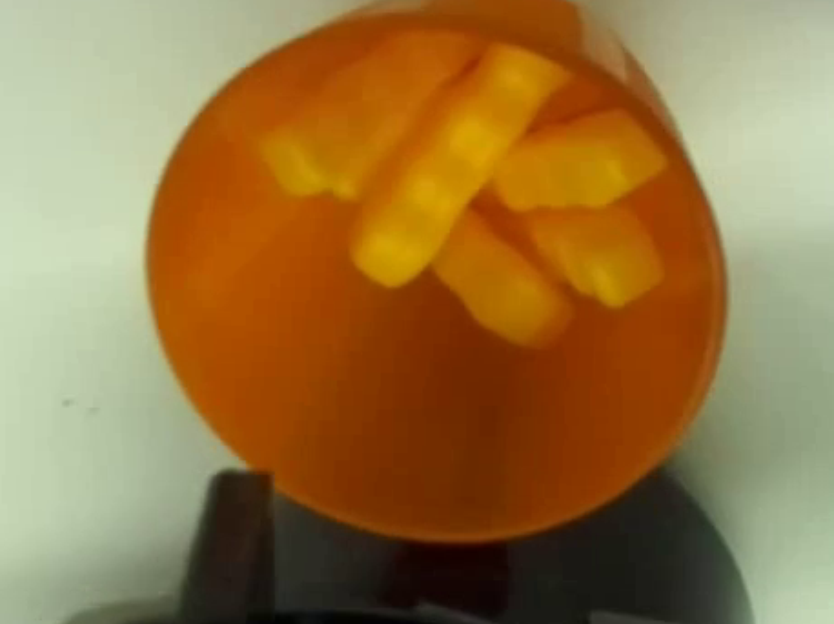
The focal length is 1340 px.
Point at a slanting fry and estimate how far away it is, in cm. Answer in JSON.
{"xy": [430, 182], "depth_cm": 21.1}
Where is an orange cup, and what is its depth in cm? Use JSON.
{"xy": [447, 437], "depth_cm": 21.4}
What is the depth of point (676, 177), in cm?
17.1
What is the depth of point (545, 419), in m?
0.211
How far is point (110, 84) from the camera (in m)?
0.262
